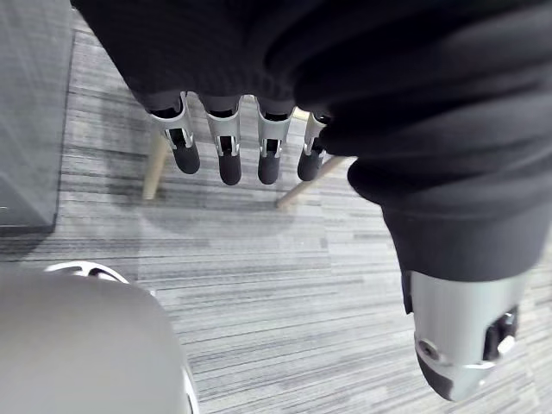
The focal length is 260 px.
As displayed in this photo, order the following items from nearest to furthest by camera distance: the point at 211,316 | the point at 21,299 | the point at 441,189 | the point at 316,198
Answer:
the point at 441,189 → the point at 21,299 → the point at 211,316 → the point at 316,198

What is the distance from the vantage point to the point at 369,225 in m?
0.80

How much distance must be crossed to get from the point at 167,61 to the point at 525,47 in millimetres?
83

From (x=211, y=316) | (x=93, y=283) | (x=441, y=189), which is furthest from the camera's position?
(x=211, y=316)

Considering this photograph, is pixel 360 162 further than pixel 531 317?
No

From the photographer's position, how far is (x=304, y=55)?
0.06 meters

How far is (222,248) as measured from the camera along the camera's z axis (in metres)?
0.59

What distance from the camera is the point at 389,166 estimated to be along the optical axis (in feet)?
0.22

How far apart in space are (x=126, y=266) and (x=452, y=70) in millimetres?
577

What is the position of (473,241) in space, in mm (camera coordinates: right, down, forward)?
(49, 7, 66)

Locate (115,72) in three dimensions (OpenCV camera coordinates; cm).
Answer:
(-37.2, -31.9, 58.2)

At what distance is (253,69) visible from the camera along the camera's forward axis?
0.244 ft

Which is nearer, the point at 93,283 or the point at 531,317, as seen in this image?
the point at 93,283

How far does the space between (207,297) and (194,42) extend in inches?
21.69

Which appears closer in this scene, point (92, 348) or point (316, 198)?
point (92, 348)

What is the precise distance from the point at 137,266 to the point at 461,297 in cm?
55.4

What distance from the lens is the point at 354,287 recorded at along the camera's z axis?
28.40 inches

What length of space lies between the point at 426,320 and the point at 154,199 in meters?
0.57

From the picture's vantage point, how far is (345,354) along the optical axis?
665mm

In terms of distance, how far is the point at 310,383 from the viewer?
608 mm

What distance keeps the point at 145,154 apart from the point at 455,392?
0.62 meters

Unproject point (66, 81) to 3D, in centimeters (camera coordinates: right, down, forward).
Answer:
(-44.3, -27.6, 53.6)

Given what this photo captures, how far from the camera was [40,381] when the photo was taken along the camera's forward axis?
3.67 inches
